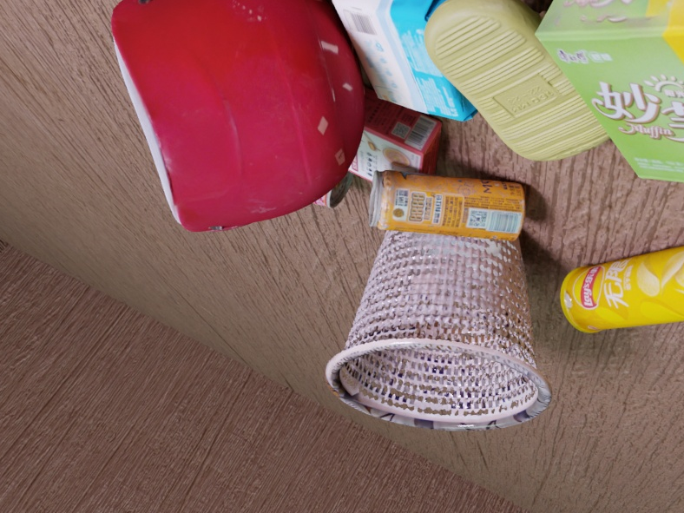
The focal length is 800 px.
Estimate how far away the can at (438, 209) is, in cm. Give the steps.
Edges: (370, 198), (524, 213)
Actual size: about 15.0 cm
Apparent size = sqrt((524 - 370)^2 + (213 - 198)^2) = 155 px
Distance from the camera = focal length * actual size / apparent size = 800 * 15.0 / 155 = 77.4 cm
